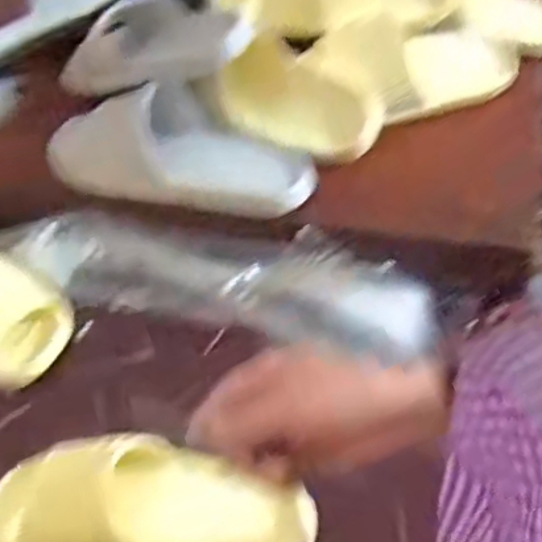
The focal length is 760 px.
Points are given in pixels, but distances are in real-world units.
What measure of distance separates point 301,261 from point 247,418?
0.300 m

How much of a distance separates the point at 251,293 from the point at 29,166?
0.426 metres

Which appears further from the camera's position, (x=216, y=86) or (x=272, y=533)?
(x=216, y=86)

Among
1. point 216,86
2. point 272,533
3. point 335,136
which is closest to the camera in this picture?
point 272,533

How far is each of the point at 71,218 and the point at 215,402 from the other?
0.376m

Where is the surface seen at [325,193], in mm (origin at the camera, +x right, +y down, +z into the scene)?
(52, -75, 760)

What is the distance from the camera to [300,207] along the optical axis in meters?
0.748

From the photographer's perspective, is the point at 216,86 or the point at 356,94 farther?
the point at 356,94

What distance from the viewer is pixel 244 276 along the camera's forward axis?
0.737m

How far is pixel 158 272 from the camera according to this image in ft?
2.462

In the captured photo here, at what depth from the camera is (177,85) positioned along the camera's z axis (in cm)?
75.1

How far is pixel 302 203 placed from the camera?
2.456 ft

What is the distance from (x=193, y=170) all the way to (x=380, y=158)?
197 millimetres

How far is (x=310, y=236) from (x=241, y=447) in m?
0.318

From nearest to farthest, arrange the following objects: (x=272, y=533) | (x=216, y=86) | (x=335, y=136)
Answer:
(x=272, y=533) → (x=216, y=86) → (x=335, y=136)

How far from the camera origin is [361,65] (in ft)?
2.710

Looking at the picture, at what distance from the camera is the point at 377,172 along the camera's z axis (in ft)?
2.651

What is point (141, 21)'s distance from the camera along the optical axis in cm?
87.7

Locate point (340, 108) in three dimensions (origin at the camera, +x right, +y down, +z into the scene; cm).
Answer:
(6.9, -15.8, 77.8)

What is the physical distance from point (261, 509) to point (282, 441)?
0.141 metres

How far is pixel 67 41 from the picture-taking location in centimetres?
86.9

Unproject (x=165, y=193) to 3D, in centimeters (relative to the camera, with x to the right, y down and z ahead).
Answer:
(-10.3, -7.4, 75.2)
